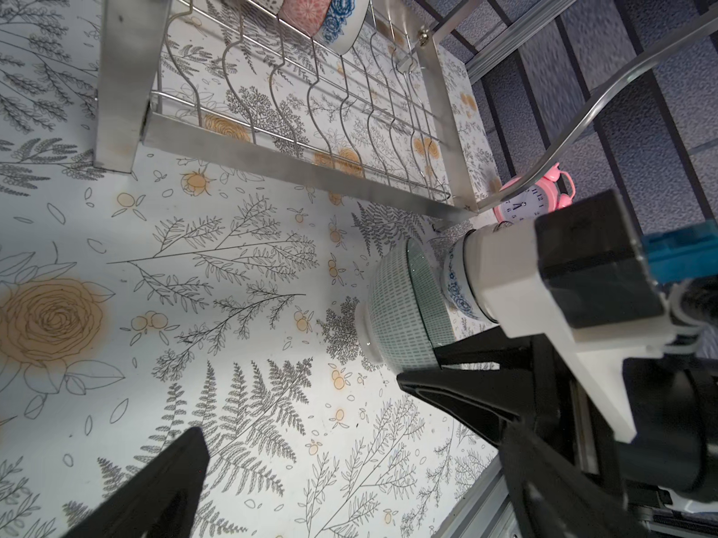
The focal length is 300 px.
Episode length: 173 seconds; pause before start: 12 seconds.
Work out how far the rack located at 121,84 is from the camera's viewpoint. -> 13.9 cm
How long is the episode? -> 173 seconds
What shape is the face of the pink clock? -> Round
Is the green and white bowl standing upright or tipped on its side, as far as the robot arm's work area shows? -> The bowl is tipped on its side.
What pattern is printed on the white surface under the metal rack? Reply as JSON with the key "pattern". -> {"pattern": "ferns, leafy sprigs and orange flowers"}
